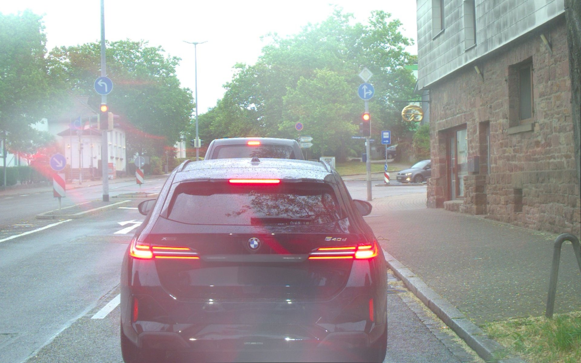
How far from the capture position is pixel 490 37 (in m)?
21.3

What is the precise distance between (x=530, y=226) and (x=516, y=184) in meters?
1.21

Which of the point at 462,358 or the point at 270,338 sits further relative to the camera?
the point at 462,358

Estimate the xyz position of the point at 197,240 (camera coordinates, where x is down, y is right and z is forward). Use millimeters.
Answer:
(397, -578, 6606)

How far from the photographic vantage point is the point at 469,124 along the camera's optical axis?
24.8 meters

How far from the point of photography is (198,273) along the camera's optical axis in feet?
21.7

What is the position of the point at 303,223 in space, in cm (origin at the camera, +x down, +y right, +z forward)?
(29, 9, 665)

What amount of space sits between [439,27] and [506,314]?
712 inches

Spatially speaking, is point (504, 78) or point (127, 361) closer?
point (127, 361)

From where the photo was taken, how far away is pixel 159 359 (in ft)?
21.5

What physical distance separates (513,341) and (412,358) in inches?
68.9

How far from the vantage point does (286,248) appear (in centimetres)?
661

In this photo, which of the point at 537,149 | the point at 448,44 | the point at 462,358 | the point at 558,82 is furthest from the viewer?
the point at 448,44

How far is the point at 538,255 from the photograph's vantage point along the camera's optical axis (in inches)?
574

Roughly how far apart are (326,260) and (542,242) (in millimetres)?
10258

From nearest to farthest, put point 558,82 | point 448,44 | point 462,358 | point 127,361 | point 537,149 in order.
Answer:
point 127,361 → point 462,358 → point 558,82 → point 537,149 → point 448,44

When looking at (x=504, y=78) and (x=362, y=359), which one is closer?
(x=362, y=359)

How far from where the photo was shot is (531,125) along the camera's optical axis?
20245 millimetres

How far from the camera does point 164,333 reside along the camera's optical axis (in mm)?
6630

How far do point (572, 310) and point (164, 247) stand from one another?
14.1 ft

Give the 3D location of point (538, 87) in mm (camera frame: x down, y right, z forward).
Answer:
(-1712, 4770, 19775)

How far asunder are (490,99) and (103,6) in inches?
595

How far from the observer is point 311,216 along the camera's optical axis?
22.0 feet
